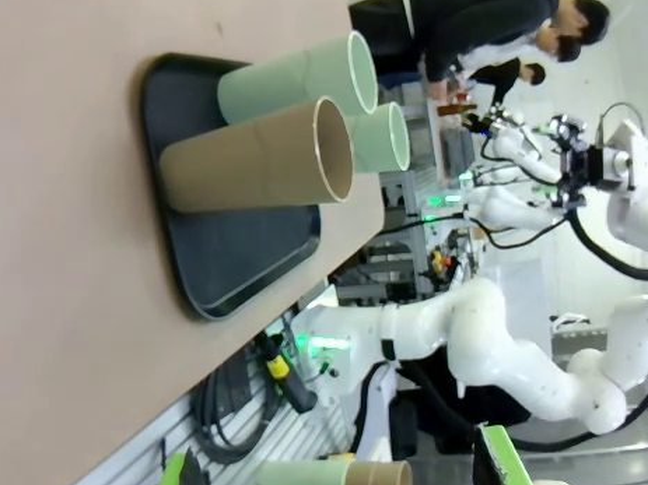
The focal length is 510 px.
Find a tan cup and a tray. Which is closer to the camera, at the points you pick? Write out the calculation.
Tan cup: pixel (289, 157), depth ≈ 37.3 cm
Tray: pixel (226, 255), depth ≈ 52.8 cm
Comparison: 37.3 < 52.8
Answer: tan cup
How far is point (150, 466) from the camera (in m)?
0.583
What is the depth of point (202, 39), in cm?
51.3
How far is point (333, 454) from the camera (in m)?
1.086
